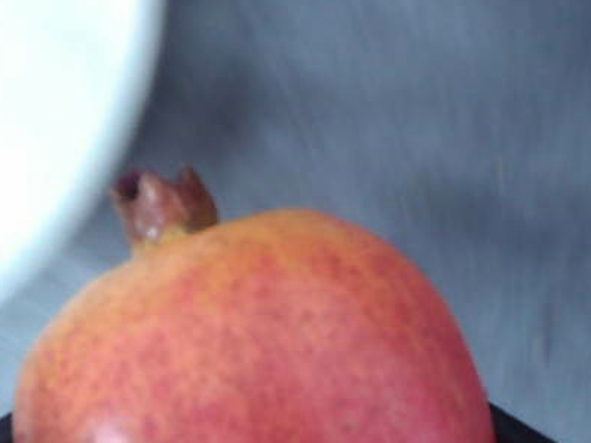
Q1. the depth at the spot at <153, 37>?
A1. About 16.9 cm

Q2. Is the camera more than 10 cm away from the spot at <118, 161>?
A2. Yes

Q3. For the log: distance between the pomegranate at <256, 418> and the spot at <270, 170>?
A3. About 10.4 cm

